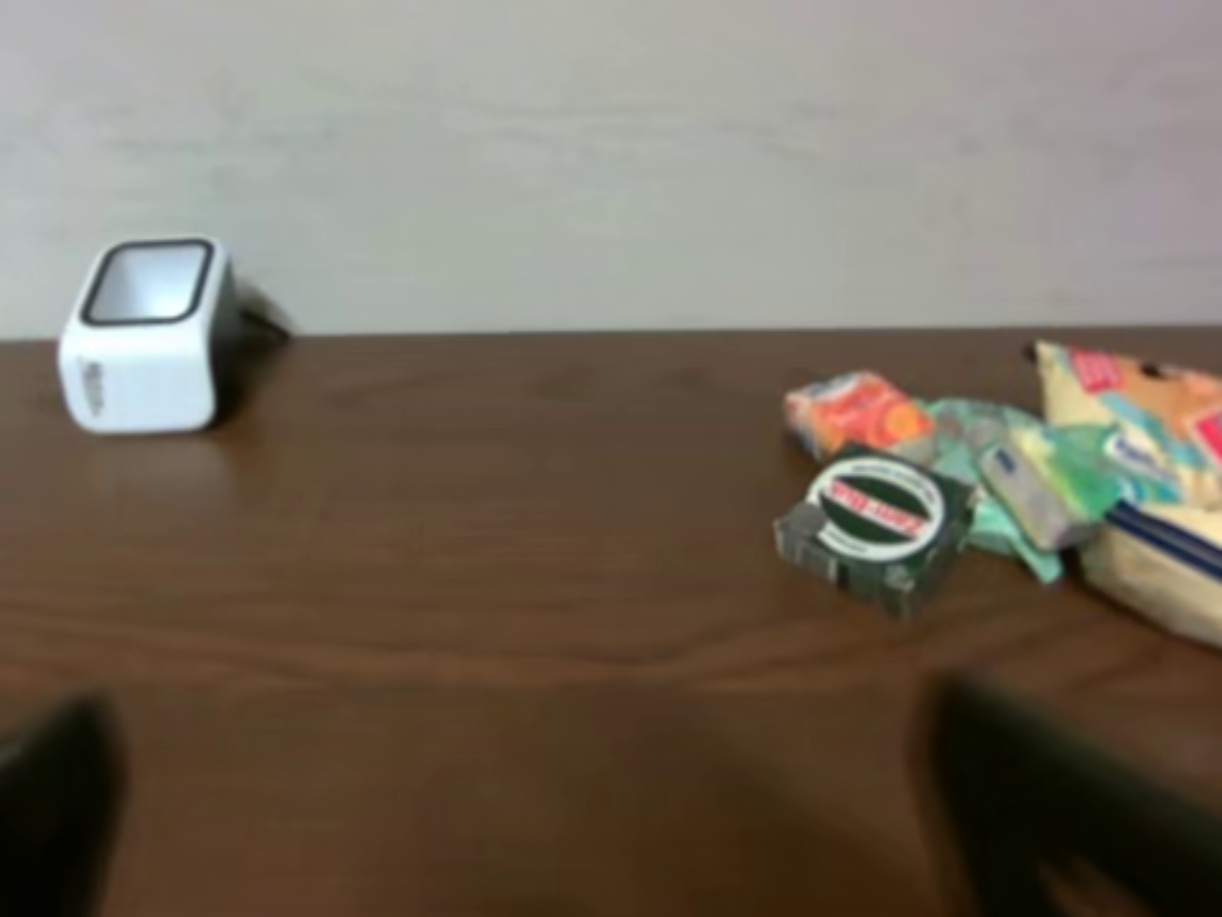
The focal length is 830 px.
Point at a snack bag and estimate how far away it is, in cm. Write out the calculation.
Pixel: (851, 408)
Opposite edges: (787, 416), (927, 416)
Size in pixels = 927 - 787 = 140 px
Real size ≈ 7.0 cm
Distance from the camera = focal length · real size / size in pixels = 830 · 7.0 / 140 = 41.5 cm
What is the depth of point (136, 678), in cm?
33.2
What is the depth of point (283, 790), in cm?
28.4
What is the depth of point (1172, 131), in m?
0.541
